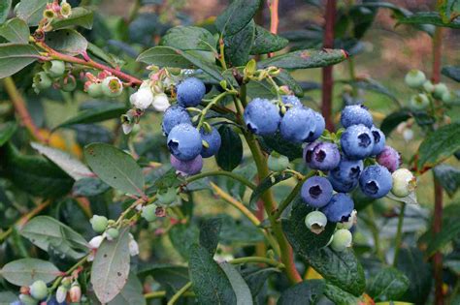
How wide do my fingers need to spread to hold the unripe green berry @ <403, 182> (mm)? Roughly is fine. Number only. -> 12
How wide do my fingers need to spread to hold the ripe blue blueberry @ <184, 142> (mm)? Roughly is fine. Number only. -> 15
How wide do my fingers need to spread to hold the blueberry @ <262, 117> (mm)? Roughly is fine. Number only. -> 16
